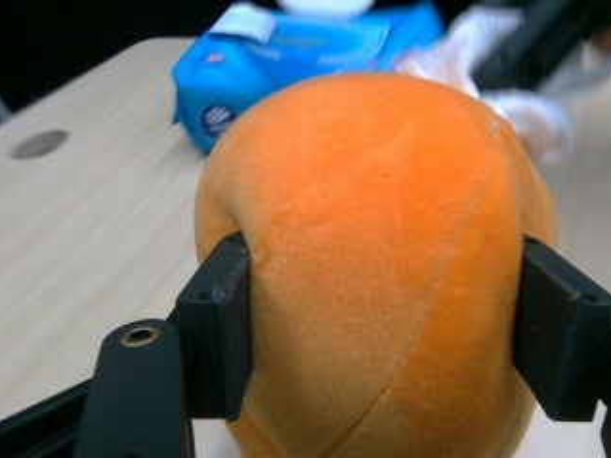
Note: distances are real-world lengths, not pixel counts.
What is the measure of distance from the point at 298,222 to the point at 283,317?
1.8cm

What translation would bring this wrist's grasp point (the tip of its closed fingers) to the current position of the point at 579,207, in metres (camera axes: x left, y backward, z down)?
(-0.144, -0.121, -0.021)

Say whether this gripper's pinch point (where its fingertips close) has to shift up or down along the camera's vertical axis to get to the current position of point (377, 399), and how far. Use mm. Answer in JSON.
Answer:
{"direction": "down", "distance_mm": 23}

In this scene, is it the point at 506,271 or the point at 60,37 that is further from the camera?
the point at 60,37

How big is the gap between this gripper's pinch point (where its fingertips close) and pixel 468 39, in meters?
0.073

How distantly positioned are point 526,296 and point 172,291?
207 millimetres

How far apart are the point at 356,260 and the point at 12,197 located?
1.206 ft

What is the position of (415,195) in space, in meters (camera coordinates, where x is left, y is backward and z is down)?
(-0.021, -0.077, -0.006)

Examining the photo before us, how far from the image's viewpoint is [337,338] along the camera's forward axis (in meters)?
0.074

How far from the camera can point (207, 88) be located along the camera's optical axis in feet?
0.981

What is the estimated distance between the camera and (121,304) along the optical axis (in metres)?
0.246

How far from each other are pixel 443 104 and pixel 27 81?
6.906 ft

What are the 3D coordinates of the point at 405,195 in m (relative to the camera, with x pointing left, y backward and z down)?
(-0.019, -0.077, -0.006)

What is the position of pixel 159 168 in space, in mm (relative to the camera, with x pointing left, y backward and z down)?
(115, -341, -48)

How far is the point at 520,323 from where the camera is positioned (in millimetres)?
80

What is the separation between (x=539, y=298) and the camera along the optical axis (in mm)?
75

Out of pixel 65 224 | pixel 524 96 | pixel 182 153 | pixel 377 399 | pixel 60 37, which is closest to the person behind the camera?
pixel 377 399

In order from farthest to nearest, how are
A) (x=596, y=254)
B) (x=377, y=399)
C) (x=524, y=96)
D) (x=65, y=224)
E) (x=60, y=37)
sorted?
(x=60, y=37)
(x=65, y=224)
(x=596, y=254)
(x=524, y=96)
(x=377, y=399)

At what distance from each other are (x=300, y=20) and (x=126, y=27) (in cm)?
114.2

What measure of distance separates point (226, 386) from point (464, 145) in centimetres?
6.3

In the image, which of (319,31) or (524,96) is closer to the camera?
(524,96)

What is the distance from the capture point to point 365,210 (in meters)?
0.077

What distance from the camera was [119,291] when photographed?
25.4 centimetres

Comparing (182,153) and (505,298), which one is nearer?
(505,298)

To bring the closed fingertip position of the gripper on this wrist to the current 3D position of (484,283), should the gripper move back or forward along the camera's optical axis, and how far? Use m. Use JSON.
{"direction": "back", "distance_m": 0.037}

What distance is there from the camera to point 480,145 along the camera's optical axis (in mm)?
81

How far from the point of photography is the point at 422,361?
0.235 feet
